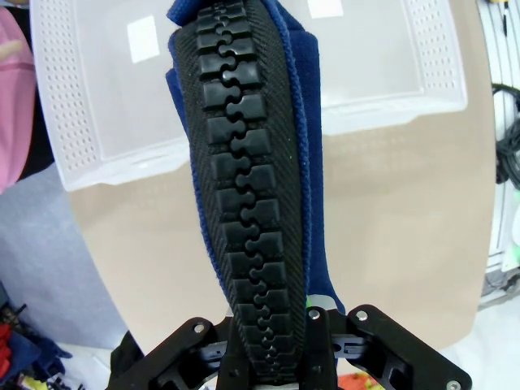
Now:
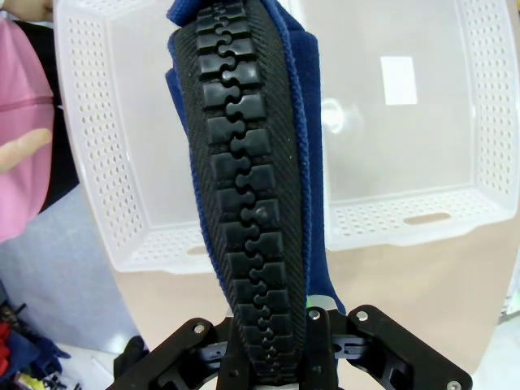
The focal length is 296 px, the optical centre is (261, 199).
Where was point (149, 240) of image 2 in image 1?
[102, 168]
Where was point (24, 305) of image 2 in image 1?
[25, 305]
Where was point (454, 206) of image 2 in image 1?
[397, 105]
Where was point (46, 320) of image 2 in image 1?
[46, 319]
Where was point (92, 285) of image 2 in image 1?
[88, 278]
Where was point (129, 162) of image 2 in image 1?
[87, 100]
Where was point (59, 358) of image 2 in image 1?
[61, 358]
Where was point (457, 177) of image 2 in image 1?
[402, 86]
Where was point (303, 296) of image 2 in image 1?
on the gripper
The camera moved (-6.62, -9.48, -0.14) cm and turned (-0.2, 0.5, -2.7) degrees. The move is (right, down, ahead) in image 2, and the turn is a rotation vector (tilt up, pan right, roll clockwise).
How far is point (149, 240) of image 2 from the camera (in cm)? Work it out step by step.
Same point in image 1: (102, 168)
Lens distortion: too large to triangulate
Depth ≈ 32.1 cm
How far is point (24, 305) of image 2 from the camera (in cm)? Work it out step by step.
Same point in image 1: (25, 305)
Lens distortion: too large to triangulate
Depth ≈ 174.2 cm
